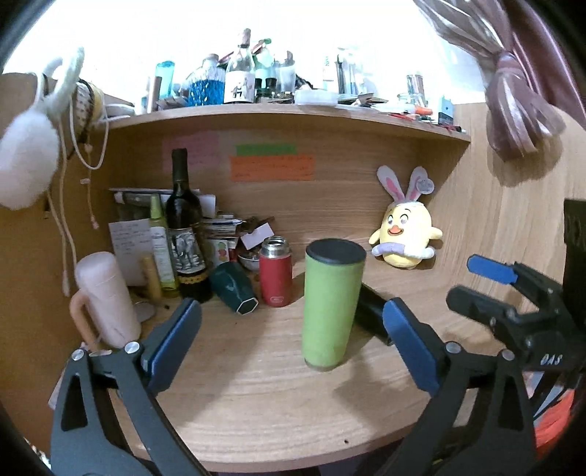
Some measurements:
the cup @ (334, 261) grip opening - 59 millimetres
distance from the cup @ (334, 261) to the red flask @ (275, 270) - 193 millimetres
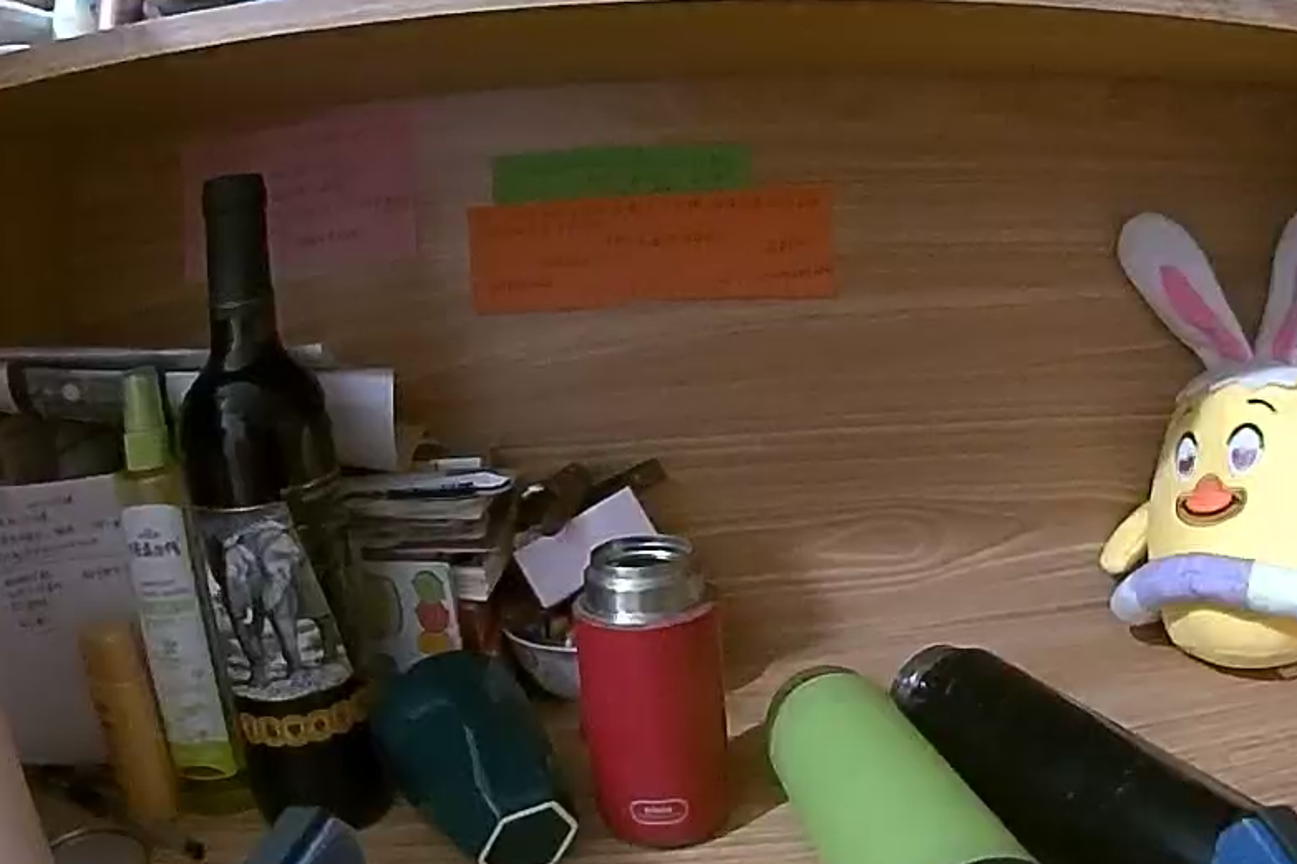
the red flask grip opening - 59 millimetres
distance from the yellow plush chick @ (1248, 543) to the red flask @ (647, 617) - 325 millimetres
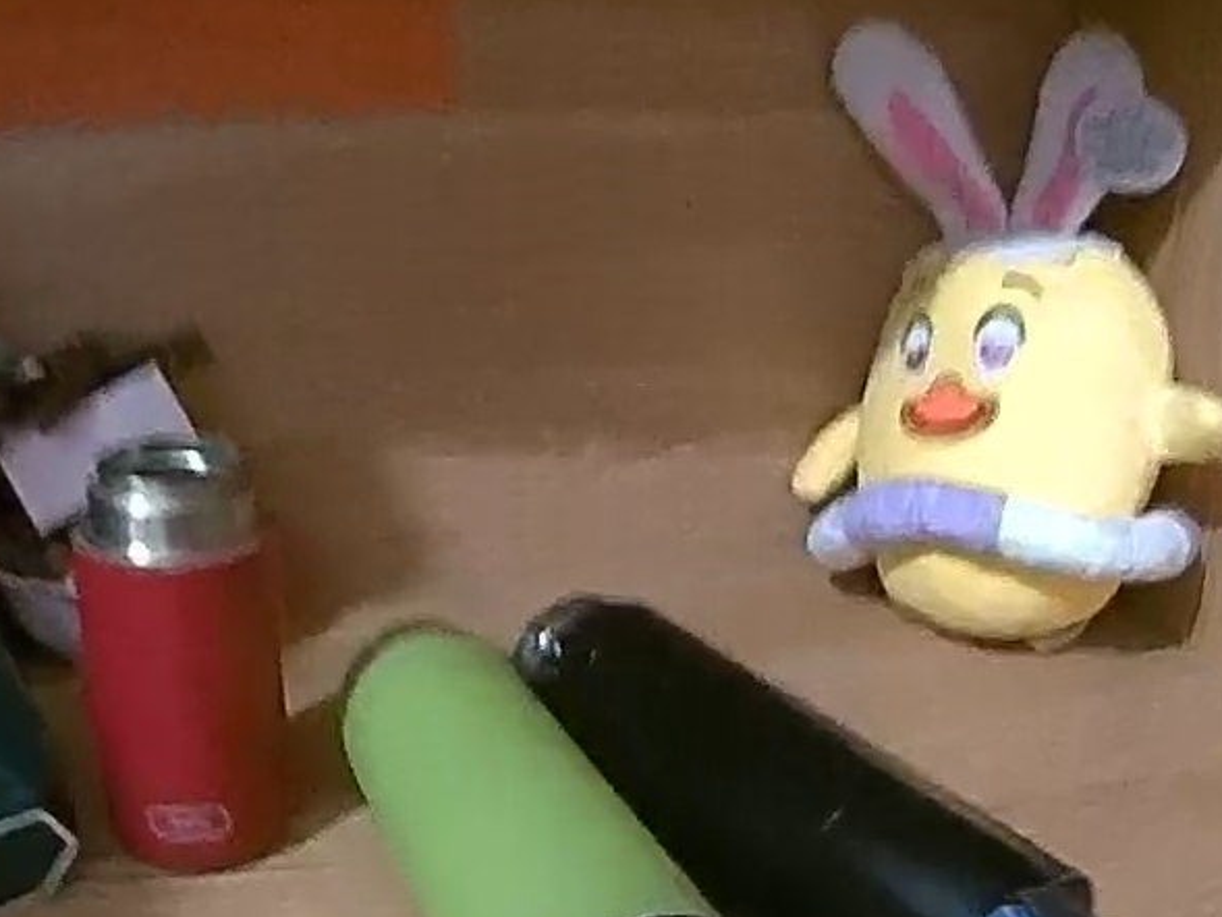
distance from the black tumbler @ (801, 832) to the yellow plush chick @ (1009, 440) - 233 millimetres
